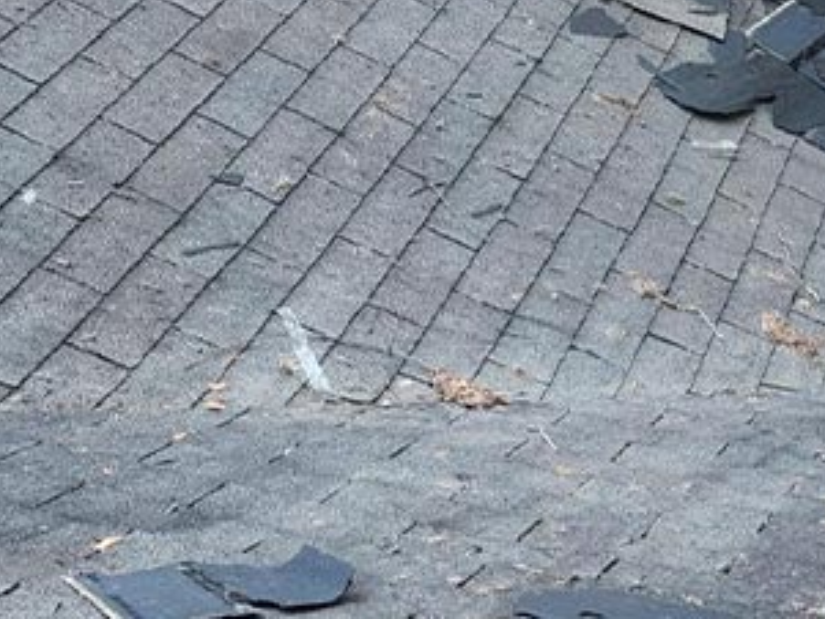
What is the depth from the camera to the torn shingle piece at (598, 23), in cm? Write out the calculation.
Edge pixels: (566, 25), (630, 33)
Actual size across the line of sight ≈ 23.8 cm
Apparent size = √((630 - 566)² + (33 - 25)²) = 64 px
Focal length ≈ 1900 px
Distance from the camera = focal length · actual size / apparent size = 1900 · 23.8 / 64 = 706.6 cm
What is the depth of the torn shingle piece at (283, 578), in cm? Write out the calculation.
Edge pixels: (215, 589), (354, 568)
Actual size across the line of sight ≈ 27.8 cm
Apparent size = √((354 - 215)² + (589 - 568)²) = 141 px
Distance from the camera = focal length · actual size / apparent size = 1900 · 27.8 / 141 = 374.6 cm
